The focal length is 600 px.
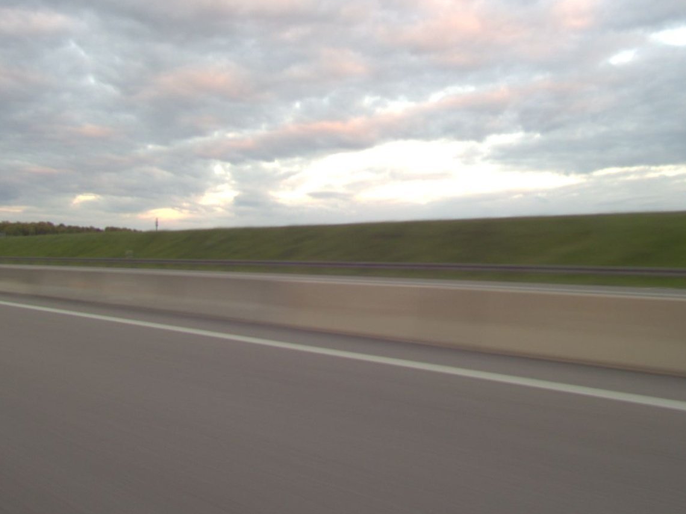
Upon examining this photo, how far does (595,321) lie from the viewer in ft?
24.0

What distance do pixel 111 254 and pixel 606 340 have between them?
58.0 metres

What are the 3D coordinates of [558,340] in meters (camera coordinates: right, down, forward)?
(2.64, 0.99, 7.50)

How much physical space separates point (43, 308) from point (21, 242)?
7348 cm

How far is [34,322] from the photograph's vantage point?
1173cm

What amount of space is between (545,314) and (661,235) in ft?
78.4

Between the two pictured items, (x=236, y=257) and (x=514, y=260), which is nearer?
(x=514, y=260)

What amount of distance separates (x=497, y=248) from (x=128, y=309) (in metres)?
23.3

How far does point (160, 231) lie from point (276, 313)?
50708 mm

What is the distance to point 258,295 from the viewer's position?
36.8 ft

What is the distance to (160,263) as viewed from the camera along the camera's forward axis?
1766 inches

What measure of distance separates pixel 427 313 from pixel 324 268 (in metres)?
29.7

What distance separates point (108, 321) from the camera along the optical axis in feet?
38.8

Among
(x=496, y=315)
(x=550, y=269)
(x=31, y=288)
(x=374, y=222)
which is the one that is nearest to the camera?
(x=496, y=315)

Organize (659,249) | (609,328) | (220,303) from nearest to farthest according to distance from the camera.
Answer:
(609,328)
(220,303)
(659,249)

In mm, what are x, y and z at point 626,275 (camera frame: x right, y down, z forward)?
(12457, 806, 26791)

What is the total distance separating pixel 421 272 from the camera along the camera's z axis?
33.6m

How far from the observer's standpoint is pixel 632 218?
30370 millimetres

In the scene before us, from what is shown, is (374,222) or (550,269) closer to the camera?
(550,269)

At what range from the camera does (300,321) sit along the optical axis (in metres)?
10.3

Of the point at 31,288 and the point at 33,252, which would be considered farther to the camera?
the point at 33,252

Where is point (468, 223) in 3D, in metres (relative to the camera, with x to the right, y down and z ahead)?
(7.58, -1.99, 36.53)

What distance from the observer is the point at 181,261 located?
142 feet
